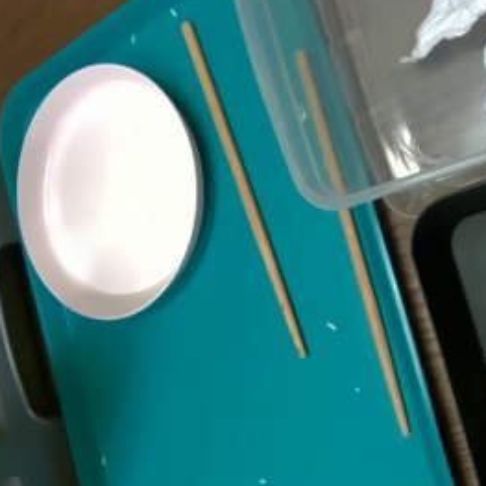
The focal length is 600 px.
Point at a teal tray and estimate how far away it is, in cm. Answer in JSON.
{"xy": [243, 451], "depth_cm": 41.7}
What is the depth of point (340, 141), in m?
0.34
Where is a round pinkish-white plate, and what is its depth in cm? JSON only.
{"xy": [111, 182], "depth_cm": 46.1}
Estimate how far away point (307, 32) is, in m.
0.35
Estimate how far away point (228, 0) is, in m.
0.40
